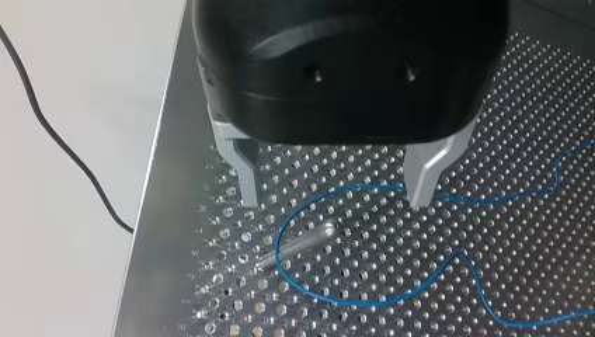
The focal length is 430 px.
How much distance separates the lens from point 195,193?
38.6cm

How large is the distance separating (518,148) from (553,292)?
0.18 metres

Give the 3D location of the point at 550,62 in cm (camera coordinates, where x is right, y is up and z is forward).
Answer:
(36.0, 17.3, 61.9)

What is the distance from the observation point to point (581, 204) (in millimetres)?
556

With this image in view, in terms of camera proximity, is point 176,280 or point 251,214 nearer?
point 176,280

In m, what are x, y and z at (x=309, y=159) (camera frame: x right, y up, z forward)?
(0.007, 0.023, 0.436)

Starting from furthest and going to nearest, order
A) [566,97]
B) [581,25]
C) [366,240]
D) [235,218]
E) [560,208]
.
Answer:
[581,25], [566,97], [560,208], [366,240], [235,218]

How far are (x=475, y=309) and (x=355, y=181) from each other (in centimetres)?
18.5

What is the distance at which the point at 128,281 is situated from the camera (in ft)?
1.14

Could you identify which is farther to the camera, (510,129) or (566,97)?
(566,97)

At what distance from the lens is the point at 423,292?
43.8 cm

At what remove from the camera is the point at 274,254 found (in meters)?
0.36

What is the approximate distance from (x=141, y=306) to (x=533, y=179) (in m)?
0.47

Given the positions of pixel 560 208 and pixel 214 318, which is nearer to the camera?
pixel 214 318

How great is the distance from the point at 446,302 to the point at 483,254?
7.6 centimetres

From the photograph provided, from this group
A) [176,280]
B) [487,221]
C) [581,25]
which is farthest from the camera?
[581,25]

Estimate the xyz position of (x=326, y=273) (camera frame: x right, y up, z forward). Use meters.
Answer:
(0.023, -0.088, 0.411)

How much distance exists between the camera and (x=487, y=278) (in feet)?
1.54

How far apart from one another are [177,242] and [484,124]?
0.40m

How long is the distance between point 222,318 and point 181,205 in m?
0.10

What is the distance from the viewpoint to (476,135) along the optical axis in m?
0.53

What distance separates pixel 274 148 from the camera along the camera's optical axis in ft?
1.40

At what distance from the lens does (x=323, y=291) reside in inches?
15.90
